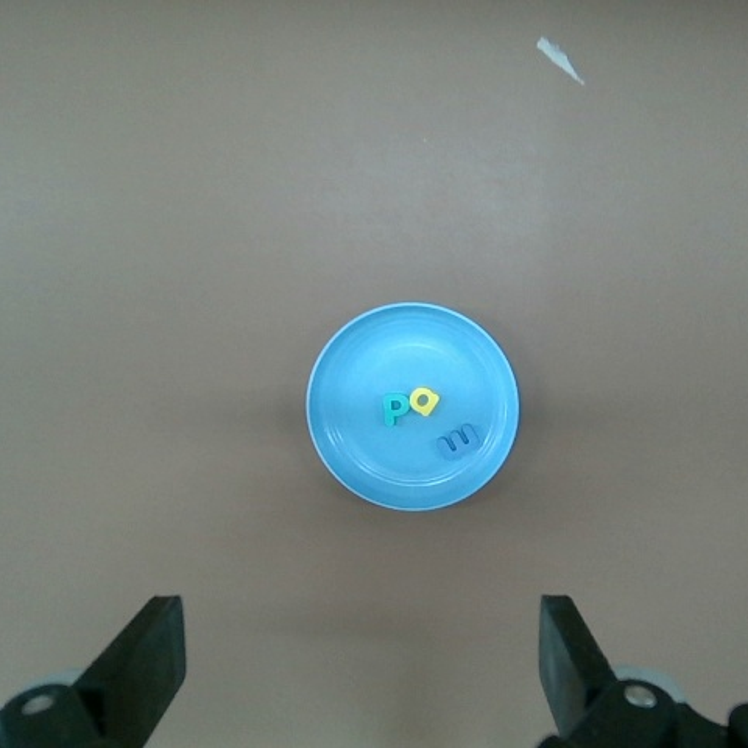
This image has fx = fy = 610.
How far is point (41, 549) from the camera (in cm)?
63.4
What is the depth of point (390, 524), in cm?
60.6
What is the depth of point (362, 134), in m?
0.551
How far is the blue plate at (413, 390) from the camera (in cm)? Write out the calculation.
Actual size ≈ 19.7 cm
Edges: (338, 332), (487, 481)
Size in pixels = √((487 - 338)² + (481 - 332)²) = 211 px
Distance = focal length × actual size / size in pixels = 610 × 19.7 / 211 = 57.0 cm
